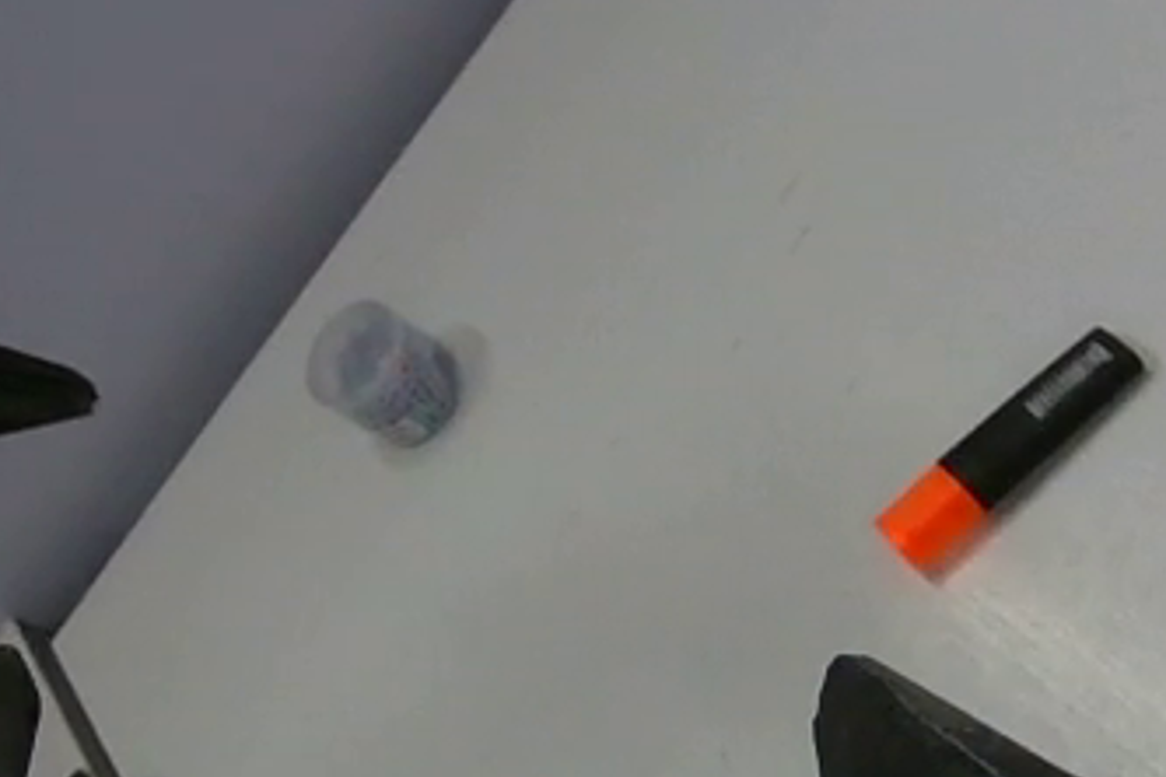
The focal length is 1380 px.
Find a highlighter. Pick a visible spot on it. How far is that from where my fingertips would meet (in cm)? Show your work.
Where the fingertips would meet: at (420, 678), depth: about 14.9 cm
Highlighter: at (936, 516), depth: about 48.6 cm
Ahead = object depth - fingertip depth = 48.6 - 14.9 = 33.7 cm
Right of the fingertips: about 17.0 cm
Down from the fingertips: about -1.5 cm
Straight-line distance = sqrt(ahead^2 + right^2 + down^2) = sqrt(33.7^2 + 17.0^2 + (-1.5)^2) = 37.8 cm
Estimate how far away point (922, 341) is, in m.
0.537
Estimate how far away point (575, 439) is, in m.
0.636
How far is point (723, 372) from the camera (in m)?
0.595
